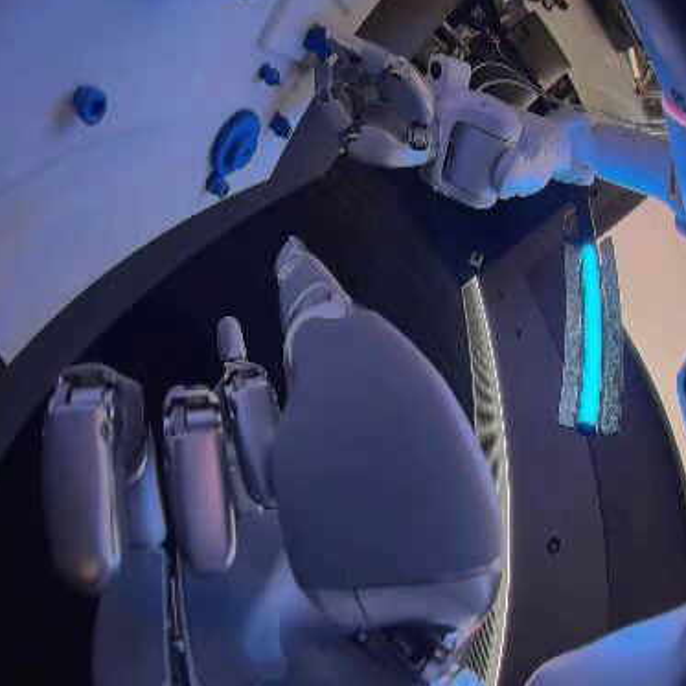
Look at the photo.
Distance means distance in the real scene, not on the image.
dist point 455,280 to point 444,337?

0.939 m

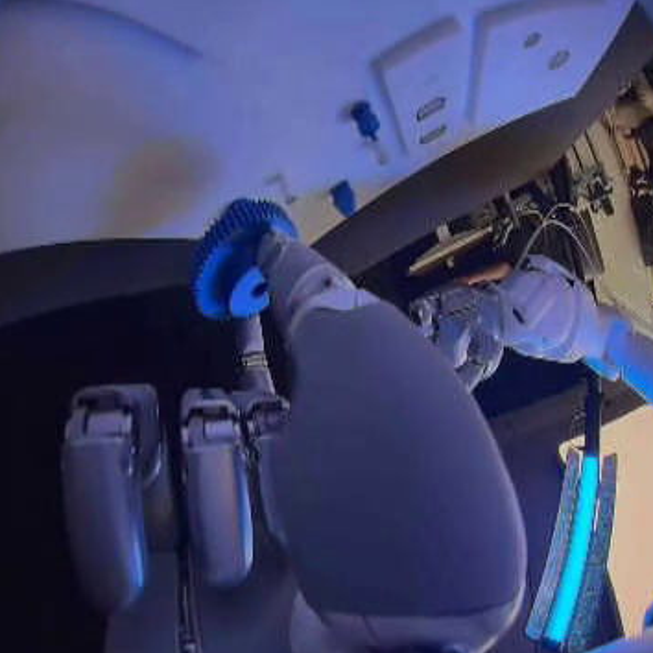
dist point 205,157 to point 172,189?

0.026 m

